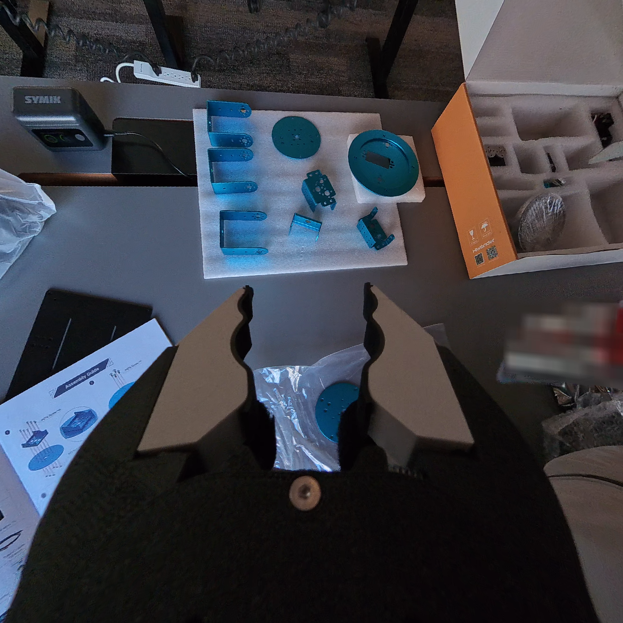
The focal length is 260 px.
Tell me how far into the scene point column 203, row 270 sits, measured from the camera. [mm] approximately 370 mm
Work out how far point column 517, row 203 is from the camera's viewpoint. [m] approximately 0.410 m
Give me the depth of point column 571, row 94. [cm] approximately 44.6 cm
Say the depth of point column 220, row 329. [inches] approximately 3.9 in
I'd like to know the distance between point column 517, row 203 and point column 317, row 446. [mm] approximately 476 mm
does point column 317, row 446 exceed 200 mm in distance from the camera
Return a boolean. true
